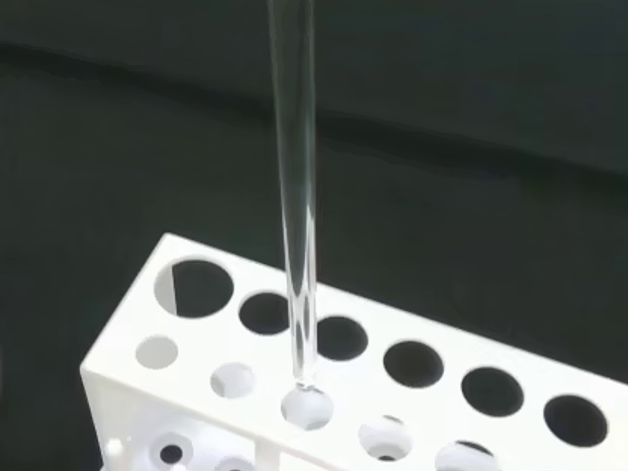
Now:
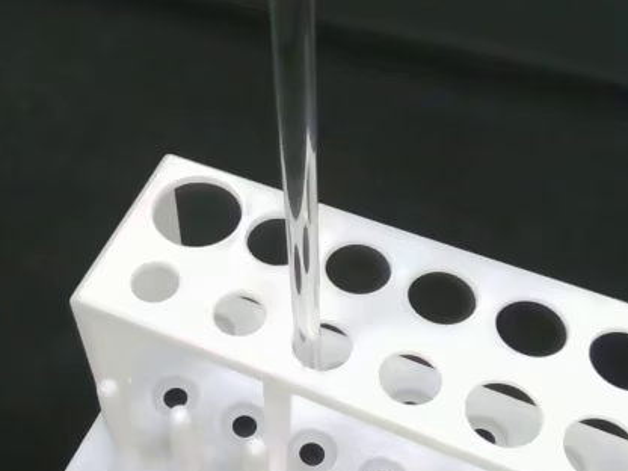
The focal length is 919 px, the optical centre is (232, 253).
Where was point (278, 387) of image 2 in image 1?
[268, 445]
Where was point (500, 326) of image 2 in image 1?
[465, 389]
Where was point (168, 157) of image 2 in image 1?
[166, 236]
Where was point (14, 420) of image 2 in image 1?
out of view
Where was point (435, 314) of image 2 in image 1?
[407, 379]
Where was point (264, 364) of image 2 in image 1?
[256, 425]
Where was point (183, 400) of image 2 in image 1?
[178, 457]
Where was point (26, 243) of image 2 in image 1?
[30, 310]
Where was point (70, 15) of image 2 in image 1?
[68, 96]
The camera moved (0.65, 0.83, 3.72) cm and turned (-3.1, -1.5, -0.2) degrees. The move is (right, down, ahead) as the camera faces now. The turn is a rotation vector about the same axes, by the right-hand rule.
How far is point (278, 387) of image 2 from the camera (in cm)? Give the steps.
Same point in image 1: (268, 445)
Lens distortion: small
With the camera's turn undone = (268, 445) rotated by (3.1, 1.5, 0.2) degrees = (291, 394)
Shift in x = 291 - 278 = 13 px
Pixels from centre = 291 - 232 = 59 px
Depth = (focal length · move right - pixels from centre · move ahead) / shift = (919 · 0.65 - 59 · 3.72) / 13 = (597.35 - 219.48) / 13 = 377.87 / 13 = 29.1 cm
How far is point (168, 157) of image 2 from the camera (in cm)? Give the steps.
Same point in image 1: (166, 236)
Lens distortion: small
With the camera's turn undone = (166, 236) rotated by (3.1, 1.5, 0.2) degrees = (190, 186)
Shift in y = 186 - 157 = 29 px
Pixels from centre = 186 - 253 = -67 px
Depth = (focal length · move down - pixels from centre · move ahead) / shift = (919 · 0.83 - (-67) · 3.72) / 29 = (762.77 - (-249.24)) / 29 = 1012.01 / 29 = 34.9 cm
